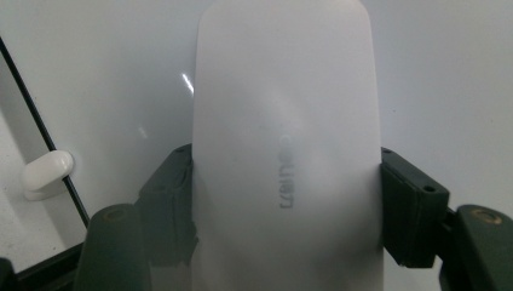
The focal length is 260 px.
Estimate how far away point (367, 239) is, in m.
0.08
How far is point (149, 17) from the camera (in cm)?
12.5
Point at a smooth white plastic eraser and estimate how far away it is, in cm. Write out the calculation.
Pixel: (287, 147)
Endpoints: (194, 145), (379, 145)
Apparent size = 379 - 194 = 185 px
Real size ≈ 5.9 cm
Depth = focal length · real size / apparent size = 260 · 5.9 / 185 = 8.3 cm
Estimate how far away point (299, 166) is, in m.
0.08
